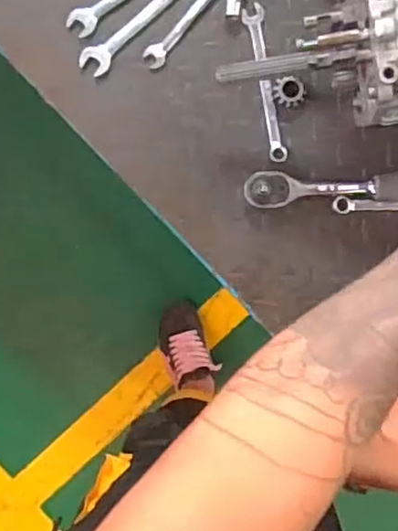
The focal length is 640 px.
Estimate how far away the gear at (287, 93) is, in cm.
69.1
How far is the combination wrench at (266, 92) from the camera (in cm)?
69.5
